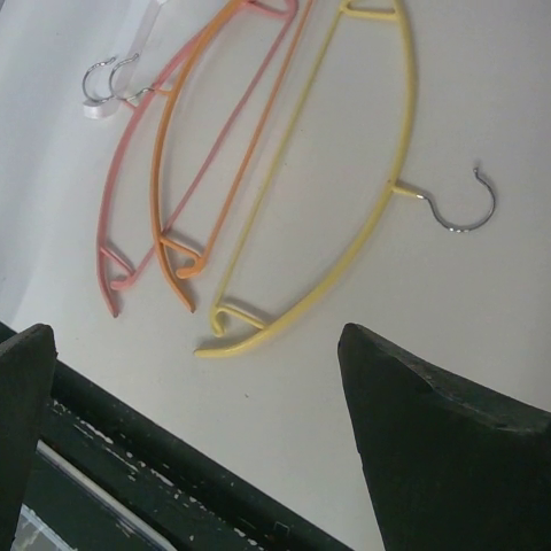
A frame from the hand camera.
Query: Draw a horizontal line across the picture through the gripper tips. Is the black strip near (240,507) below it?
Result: Yes.
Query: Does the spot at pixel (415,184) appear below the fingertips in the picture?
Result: No.
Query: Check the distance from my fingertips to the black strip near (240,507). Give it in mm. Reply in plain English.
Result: From the fingertips, the distance to the black strip near (240,507) comes to 360 millimetres.
